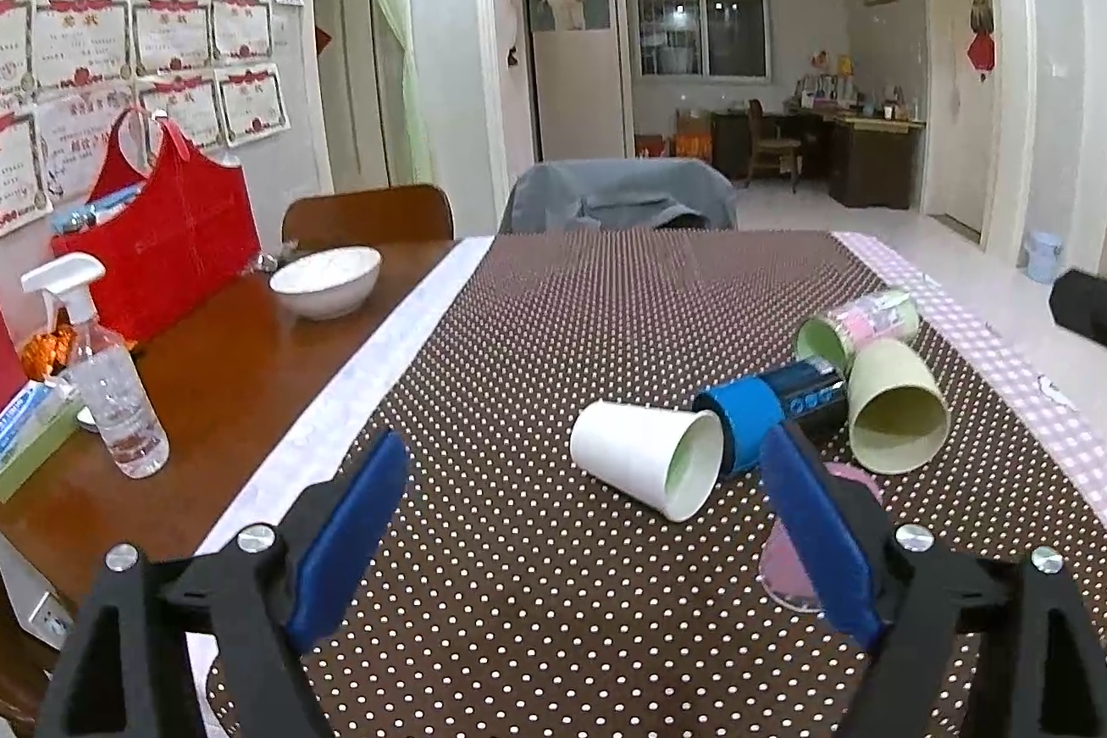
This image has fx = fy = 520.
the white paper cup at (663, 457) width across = 2.4 in
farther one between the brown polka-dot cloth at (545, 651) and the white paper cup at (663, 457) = the white paper cup
